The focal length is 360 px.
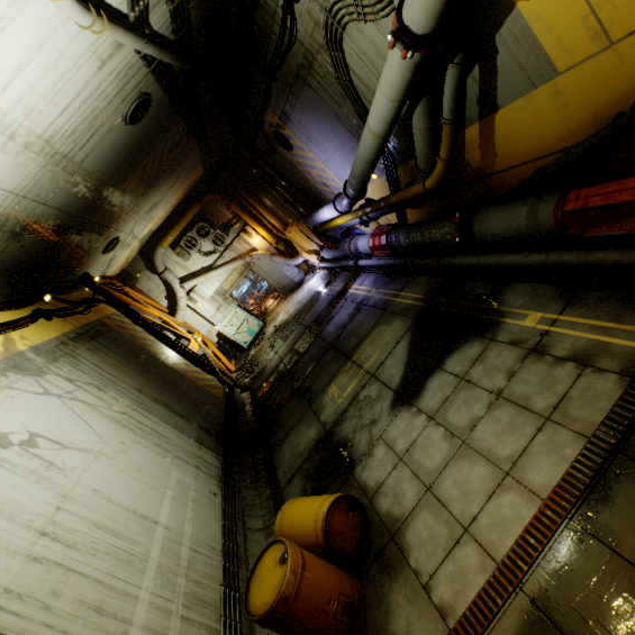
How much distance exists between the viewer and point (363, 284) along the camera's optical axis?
37.8ft

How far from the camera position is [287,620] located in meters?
3.65

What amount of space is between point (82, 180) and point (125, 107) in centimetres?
195

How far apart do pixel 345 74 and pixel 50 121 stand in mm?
5399

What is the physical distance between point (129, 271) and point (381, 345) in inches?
599

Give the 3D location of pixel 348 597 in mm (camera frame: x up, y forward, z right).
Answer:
(-3175, 4022, 364)

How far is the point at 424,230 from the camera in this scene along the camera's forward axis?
27.3ft

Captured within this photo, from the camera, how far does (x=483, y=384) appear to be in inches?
193

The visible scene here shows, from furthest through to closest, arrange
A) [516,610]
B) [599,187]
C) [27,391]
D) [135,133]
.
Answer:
[135,133] → [27,391] → [599,187] → [516,610]

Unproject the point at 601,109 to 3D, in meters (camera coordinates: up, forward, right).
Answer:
(2.71, 4.59, 3.71)

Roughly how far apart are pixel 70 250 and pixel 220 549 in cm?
939

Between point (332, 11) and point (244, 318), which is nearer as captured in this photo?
point (332, 11)

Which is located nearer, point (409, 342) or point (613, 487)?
point (613, 487)

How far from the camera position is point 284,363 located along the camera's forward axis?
12.6 meters

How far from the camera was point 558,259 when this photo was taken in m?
4.93

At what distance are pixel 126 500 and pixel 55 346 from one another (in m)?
4.18

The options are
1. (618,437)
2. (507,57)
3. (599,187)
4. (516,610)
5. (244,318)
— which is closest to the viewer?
(516,610)

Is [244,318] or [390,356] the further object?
[244,318]

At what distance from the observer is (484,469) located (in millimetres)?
4064

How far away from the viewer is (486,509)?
3.75 metres

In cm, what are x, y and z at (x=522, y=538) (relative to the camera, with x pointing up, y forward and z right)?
(-209, 329, 193)

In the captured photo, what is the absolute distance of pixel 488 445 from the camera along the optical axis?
4.23 meters

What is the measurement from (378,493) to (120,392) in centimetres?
584
